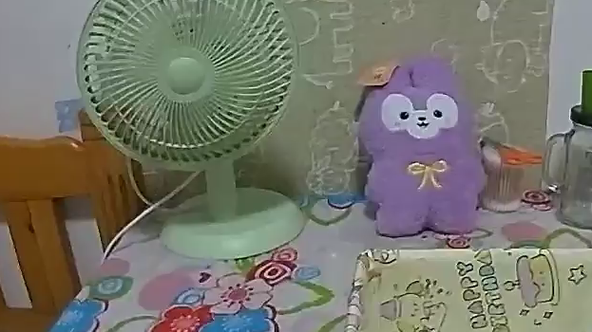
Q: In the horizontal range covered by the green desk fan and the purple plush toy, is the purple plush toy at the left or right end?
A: right
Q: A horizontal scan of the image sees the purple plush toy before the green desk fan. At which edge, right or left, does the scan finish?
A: left
